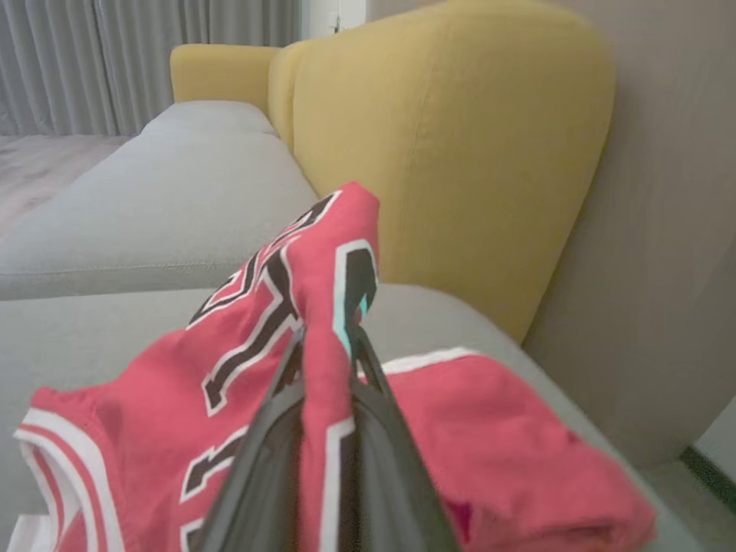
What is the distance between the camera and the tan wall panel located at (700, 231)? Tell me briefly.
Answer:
46.9 centimeters or so.
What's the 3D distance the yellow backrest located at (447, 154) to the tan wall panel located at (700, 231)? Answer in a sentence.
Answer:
I'd say 30.1 centimeters.
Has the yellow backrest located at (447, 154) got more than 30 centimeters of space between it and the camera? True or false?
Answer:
True
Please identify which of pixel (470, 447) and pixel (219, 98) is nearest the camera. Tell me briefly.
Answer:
Pixel (470, 447), I think.
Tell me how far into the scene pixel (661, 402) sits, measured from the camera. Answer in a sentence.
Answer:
It's roughly 59.5 centimeters from the lens.
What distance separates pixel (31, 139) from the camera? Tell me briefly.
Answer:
Roughly 272.6 centimeters.
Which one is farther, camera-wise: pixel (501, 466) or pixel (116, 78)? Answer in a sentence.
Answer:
Pixel (116, 78) is the more distant one.
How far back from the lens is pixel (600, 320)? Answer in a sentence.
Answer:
The camera is 59.2 centimeters from pixel (600, 320).
